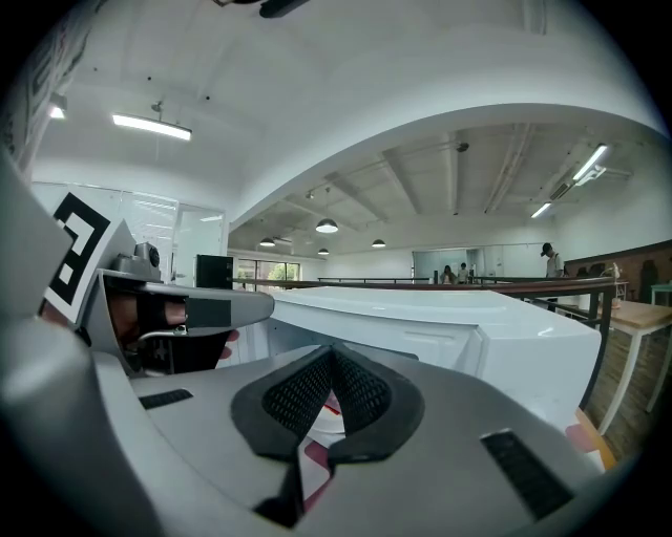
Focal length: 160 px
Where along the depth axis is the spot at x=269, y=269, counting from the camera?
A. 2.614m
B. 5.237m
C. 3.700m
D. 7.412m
B
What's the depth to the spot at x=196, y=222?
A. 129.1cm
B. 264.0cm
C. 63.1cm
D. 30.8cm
B
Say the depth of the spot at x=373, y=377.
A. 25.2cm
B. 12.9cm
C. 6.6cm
C
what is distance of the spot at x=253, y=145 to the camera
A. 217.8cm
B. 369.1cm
A
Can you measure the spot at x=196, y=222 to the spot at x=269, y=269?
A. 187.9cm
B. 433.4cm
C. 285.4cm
C
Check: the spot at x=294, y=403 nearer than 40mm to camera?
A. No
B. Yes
A
